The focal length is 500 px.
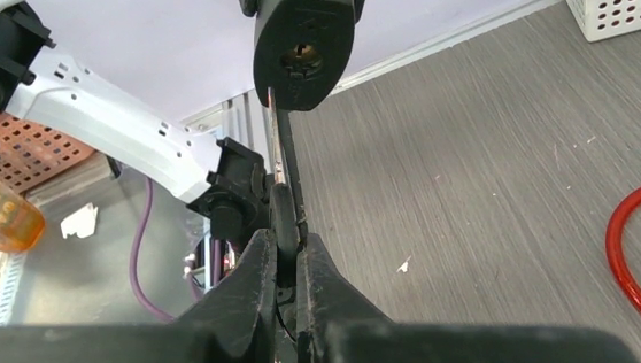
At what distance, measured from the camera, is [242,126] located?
0.790 metres

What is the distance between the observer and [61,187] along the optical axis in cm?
87.5

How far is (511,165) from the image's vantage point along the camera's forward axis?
22.33 inches

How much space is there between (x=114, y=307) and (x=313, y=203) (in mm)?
301

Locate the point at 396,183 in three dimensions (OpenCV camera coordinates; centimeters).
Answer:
(9.2, 0.2, 61.1)

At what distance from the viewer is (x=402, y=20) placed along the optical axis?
2.593ft

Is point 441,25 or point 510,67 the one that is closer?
point 510,67

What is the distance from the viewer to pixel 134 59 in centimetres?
76.4

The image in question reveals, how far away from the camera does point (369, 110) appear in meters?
0.708

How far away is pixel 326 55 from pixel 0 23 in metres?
0.361

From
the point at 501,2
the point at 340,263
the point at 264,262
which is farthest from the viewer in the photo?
the point at 501,2

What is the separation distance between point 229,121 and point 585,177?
521mm

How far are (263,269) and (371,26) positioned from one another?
73.8 centimetres

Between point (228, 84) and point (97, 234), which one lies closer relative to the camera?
point (97, 234)

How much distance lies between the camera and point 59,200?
85.0 centimetres

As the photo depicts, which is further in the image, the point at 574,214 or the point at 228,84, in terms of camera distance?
the point at 228,84

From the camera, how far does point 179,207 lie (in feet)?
2.398

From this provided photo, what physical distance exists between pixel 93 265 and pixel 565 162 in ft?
2.094

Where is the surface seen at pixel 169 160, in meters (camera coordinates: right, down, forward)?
(-0.149, -0.021, 0.484)

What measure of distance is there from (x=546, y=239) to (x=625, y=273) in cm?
7.4

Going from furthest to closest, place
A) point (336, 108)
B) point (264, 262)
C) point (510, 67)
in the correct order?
point (336, 108)
point (510, 67)
point (264, 262)

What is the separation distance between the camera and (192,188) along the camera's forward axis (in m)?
0.502

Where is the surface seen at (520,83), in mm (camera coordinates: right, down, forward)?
(251, -123, 636)
